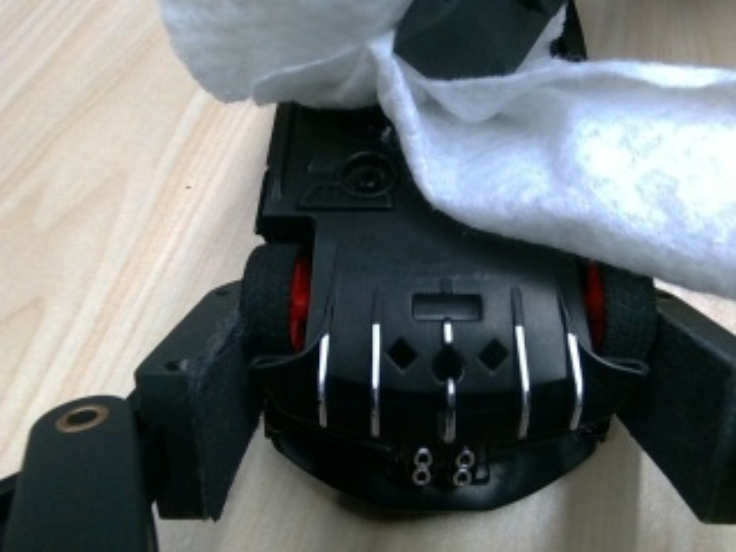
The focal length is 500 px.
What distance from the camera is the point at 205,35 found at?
0.079 m

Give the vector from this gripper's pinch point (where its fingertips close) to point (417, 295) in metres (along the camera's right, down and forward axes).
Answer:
(-0.008, -0.005, -0.041)

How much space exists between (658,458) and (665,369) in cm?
1.5

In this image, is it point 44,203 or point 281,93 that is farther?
point 44,203

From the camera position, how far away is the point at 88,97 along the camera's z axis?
0.164 metres

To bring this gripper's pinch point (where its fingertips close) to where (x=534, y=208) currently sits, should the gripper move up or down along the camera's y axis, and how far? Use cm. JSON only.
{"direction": "up", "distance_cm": 1.8}

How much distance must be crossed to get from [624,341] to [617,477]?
0.134 ft

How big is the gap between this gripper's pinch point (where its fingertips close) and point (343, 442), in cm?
4.3

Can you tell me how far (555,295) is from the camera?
0.233 feet

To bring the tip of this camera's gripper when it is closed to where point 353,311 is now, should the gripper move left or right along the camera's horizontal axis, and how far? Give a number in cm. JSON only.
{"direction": "left", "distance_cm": 1.7}

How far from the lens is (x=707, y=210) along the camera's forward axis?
6.4 centimetres

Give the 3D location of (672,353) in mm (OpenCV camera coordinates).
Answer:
(44, 11, 70)

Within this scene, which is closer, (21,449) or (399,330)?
(399,330)

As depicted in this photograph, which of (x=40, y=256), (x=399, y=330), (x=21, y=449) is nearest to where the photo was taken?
(x=399, y=330)

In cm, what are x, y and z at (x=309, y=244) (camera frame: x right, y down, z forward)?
(-1.0, -0.5, 8.5)

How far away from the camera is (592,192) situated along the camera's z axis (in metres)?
0.069

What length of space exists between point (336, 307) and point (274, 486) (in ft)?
0.167

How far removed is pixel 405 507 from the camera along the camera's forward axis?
0.256 feet

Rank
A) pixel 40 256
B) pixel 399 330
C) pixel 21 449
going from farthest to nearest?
pixel 40 256, pixel 21 449, pixel 399 330

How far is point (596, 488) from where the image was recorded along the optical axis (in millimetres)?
95

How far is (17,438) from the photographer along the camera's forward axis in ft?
0.375

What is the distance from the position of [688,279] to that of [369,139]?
5.5 cm

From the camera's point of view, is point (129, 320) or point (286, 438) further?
point (129, 320)

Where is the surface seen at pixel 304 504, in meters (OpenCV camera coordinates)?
(-0.013, 0.046, 0.100)

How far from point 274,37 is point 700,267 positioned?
0.071 metres

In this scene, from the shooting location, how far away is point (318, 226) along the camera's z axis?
0.263 ft
